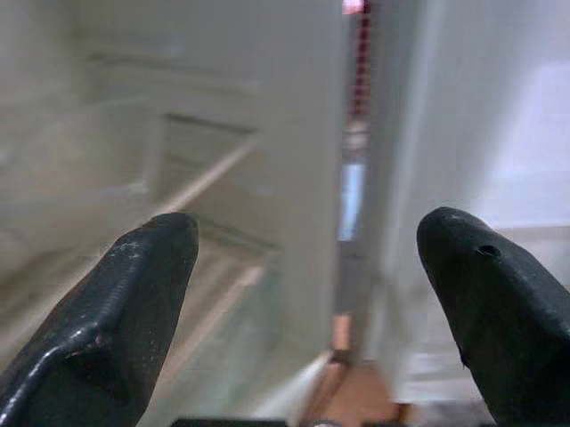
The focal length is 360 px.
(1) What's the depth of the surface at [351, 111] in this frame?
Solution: Approx. 34.1cm.
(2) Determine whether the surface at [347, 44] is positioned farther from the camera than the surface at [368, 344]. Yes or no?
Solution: No.
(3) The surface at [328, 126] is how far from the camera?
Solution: Approx. 36.2cm.
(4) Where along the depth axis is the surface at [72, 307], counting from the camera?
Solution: Approx. 5.9cm.
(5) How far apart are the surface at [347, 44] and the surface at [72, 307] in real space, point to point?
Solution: Approx. 30.5cm.
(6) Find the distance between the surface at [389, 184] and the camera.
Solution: Approx. 37.0cm.
